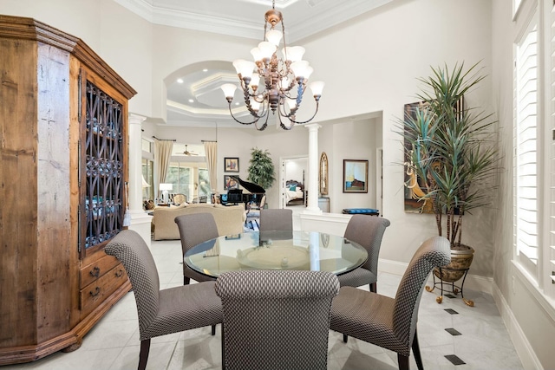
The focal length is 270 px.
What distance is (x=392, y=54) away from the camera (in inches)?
143

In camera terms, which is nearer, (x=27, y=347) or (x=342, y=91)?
(x=27, y=347)

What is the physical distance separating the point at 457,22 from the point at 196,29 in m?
3.60

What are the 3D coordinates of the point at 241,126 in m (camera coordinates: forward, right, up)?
(10.03, -1.32, 2.17)

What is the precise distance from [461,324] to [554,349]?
101 centimetres

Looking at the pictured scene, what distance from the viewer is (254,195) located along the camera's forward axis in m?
8.95

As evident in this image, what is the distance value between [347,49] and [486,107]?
199 centimetres

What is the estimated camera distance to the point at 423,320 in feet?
7.95

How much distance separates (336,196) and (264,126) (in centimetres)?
464

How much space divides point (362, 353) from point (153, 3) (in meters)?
4.97

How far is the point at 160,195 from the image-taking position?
31.2ft

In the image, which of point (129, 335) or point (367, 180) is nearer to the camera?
point (129, 335)

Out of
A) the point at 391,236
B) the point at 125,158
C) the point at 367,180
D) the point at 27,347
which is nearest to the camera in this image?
the point at 27,347

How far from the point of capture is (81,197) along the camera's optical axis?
208cm

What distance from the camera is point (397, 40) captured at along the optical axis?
360cm

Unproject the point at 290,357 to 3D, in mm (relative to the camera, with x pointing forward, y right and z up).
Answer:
(996, 49, -631)

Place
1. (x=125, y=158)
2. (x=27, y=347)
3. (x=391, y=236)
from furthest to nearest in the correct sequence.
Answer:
1. (x=391, y=236)
2. (x=125, y=158)
3. (x=27, y=347)

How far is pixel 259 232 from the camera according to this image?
119 inches

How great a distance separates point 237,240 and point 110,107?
1755 millimetres

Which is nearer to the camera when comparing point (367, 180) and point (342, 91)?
point (342, 91)

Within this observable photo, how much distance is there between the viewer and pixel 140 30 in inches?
155

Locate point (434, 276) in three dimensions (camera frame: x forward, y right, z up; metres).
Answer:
(3.12, 1.80, -1.05)

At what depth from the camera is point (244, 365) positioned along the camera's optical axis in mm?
1007
